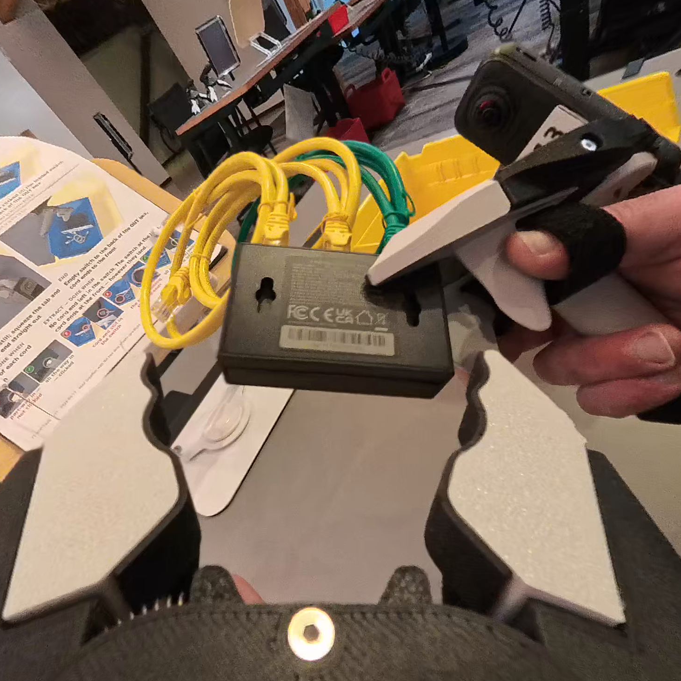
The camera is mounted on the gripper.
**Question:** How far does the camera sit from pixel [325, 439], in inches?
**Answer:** 15.9 in

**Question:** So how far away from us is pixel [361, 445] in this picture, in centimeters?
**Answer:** 37.7 cm

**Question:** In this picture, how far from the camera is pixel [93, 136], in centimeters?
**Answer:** 500.6 cm

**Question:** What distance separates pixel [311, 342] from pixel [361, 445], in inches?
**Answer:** 10.6 in

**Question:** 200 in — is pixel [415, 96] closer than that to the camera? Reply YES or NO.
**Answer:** YES

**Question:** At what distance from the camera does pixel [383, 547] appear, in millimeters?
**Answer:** 297 mm

